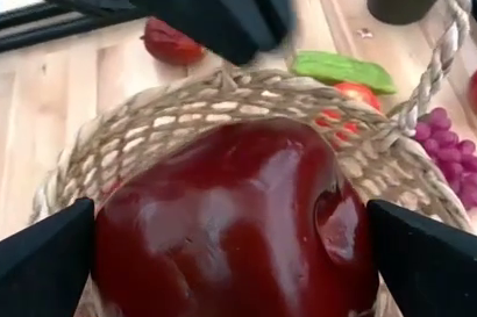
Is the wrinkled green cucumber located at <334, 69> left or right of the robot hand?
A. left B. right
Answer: B
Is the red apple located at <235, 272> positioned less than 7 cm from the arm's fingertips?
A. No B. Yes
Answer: B
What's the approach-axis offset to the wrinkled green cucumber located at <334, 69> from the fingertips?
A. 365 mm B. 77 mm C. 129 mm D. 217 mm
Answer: A
